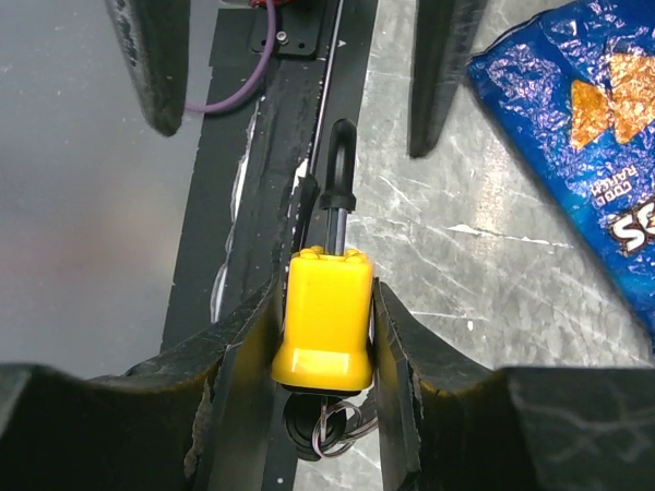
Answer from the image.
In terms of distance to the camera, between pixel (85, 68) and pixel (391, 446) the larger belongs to pixel (85, 68).
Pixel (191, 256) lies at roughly forty-three centimetres from the camera.
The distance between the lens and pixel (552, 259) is thirty-seven centimetres.
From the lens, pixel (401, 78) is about forty-two centimetres away.
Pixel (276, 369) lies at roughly eleven centimetres from the camera.
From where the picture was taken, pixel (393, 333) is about ten centimetres away.
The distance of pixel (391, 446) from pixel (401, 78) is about thirty-nine centimetres.
